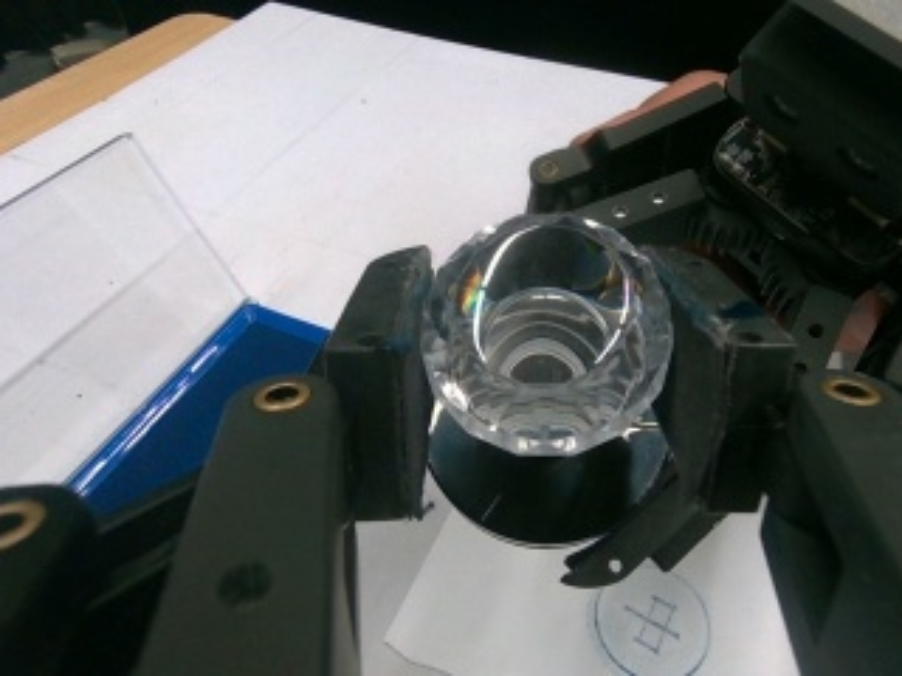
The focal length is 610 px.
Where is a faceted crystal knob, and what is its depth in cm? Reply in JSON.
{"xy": [548, 311], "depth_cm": 8.9}
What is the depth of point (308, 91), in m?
0.449
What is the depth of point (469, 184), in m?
0.382
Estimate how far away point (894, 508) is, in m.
0.058
